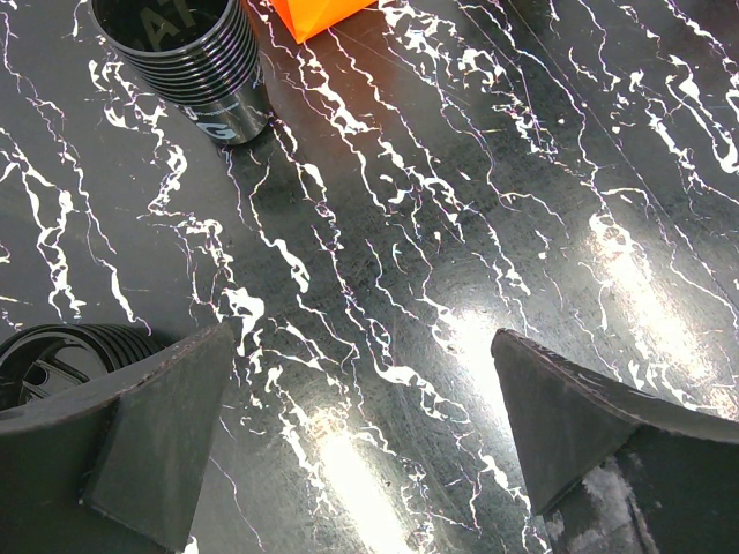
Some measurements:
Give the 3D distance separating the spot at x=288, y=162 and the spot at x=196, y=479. 32.7 centimetres
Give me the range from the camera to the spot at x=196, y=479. 11.9 centimetres
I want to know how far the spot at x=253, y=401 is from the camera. 37.0 centimetres
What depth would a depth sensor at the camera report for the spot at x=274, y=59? 42.0 centimetres
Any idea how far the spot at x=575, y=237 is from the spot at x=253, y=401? 30.5 centimetres
